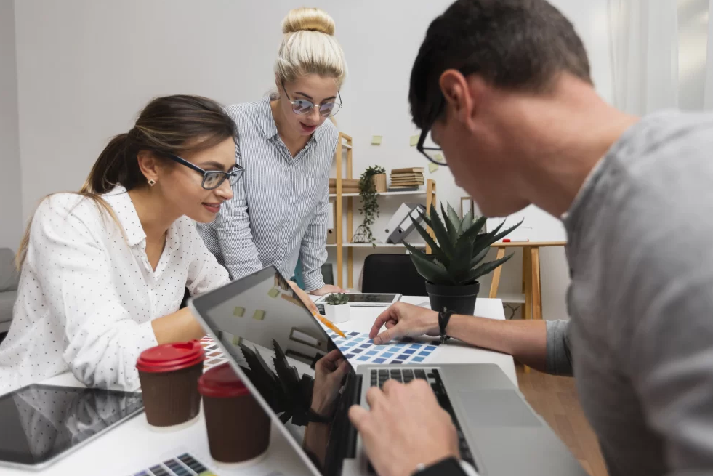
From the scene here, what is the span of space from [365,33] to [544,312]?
2.59m

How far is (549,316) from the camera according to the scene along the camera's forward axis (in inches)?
130

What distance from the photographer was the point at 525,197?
0.59m

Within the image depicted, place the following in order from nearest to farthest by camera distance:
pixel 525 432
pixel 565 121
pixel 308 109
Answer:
pixel 565 121 < pixel 525 432 < pixel 308 109

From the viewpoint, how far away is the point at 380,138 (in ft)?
11.7

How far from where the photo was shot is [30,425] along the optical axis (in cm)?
62

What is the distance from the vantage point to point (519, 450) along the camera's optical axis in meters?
0.55

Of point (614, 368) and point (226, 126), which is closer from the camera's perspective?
point (614, 368)

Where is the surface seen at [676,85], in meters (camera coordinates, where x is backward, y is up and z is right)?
(-2.13, 0.74, 1.56)

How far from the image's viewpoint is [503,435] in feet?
1.90

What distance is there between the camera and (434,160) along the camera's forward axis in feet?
2.63

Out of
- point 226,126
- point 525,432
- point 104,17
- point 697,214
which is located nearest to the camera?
point 697,214

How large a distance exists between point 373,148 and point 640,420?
3298mm

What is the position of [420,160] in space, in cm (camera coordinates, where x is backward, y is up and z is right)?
(-348, 62, 51)

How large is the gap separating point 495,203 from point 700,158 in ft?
1.03

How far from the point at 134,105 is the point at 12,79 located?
1.34 meters

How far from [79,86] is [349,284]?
320 cm

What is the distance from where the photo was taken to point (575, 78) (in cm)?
54

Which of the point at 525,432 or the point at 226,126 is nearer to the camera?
the point at 525,432

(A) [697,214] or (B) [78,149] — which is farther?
(B) [78,149]

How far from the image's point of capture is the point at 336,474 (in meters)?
0.46

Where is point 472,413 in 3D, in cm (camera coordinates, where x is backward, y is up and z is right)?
(-65, -26, 17)

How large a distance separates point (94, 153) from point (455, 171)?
4.51 metres
